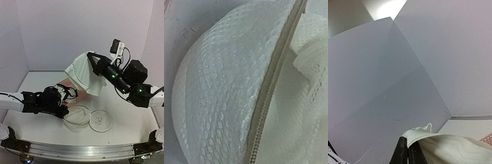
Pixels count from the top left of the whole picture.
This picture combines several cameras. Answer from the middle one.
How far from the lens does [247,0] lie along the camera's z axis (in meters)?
0.234

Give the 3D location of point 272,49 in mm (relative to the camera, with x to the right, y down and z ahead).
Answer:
(12, -14, 100)

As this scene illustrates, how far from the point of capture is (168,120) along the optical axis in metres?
0.198

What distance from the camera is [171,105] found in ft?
0.657

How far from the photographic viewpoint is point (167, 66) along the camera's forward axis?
203 millimetres

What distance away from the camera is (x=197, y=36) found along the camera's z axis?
21.4 cm

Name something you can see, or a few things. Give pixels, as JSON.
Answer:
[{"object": "pink basket", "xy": [165, 2]}]

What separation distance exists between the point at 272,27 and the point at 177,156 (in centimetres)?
14.9

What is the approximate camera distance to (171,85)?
0.665 feet

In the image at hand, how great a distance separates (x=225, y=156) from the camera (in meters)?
0.102

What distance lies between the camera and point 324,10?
0.262 metres

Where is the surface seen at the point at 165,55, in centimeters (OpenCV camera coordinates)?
(-7.6, -2.3, 20.4)
